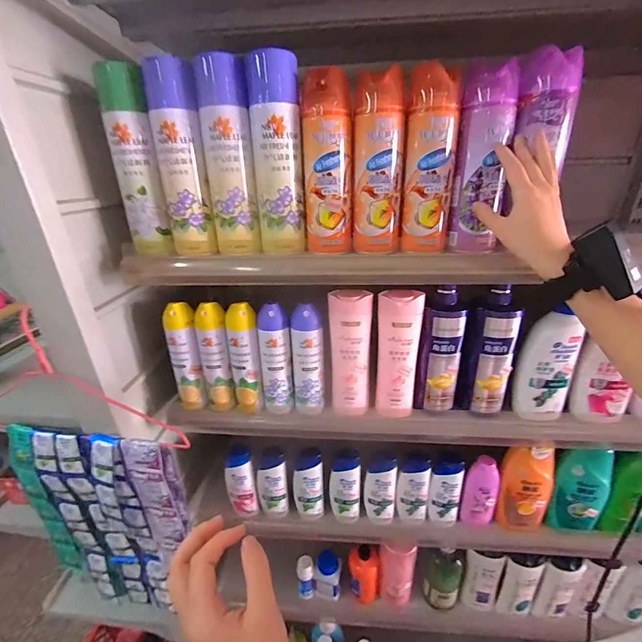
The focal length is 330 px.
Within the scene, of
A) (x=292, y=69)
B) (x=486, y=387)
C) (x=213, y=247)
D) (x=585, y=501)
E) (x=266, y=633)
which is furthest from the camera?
(x=585, y=501)

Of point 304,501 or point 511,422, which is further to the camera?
point 304,501

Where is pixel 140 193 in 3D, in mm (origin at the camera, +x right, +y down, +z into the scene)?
(-247, -174, 452)

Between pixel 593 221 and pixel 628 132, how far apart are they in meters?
0.167

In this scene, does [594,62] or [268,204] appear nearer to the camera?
[268,204]

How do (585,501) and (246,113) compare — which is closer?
(246,113)

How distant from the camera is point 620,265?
0.982 ft

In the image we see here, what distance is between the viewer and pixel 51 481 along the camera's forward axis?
51.8 centimetres

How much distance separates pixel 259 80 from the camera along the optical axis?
1.323ft

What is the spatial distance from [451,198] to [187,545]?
1.558ft

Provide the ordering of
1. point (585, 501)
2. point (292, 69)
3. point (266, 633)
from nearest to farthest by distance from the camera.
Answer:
1. point (266, 633)
2. point (292, 69)
3. point (585, 501)

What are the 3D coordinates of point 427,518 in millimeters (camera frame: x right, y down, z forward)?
(216, 399, 671)

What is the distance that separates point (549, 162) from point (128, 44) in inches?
23.64

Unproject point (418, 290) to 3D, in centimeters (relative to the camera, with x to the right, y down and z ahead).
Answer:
(14.9, -4.7, 50.5)

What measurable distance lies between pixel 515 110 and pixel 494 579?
0.931 meters

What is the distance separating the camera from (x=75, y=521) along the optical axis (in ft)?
1.816

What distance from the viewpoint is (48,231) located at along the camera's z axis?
1.234ft

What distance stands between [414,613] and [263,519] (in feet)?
1.543

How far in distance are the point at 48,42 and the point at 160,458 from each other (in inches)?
22.03

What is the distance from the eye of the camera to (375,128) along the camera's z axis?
40.1cm

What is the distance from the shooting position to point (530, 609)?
2.540 feet

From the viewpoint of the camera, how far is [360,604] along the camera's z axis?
822 mm

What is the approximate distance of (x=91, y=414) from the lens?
0.483 metres
